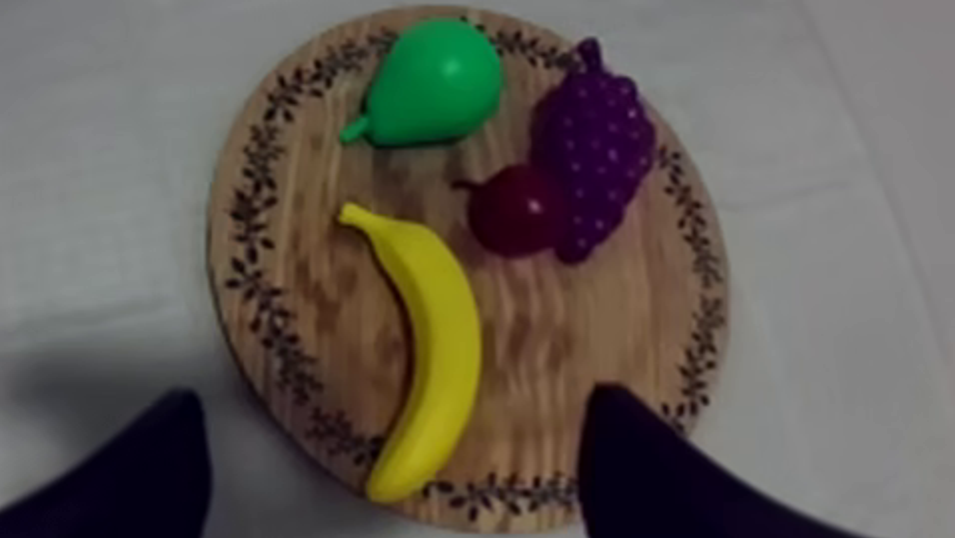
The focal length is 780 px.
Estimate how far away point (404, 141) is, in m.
0.408
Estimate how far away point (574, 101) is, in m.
0.415
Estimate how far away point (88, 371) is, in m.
0.336
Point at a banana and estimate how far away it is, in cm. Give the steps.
Pixel: (432, 345)
Edge pixels: (405, 223), (430, 480)
Size in pixels = √((430 − 405)² + (480 − 223)²) = 258 px
Actual size ≈ 12.5 cm
Distance = focal length × actual size ÷ size in pixels = 780 × 12.5 ÷ 258 = 37.8 cm
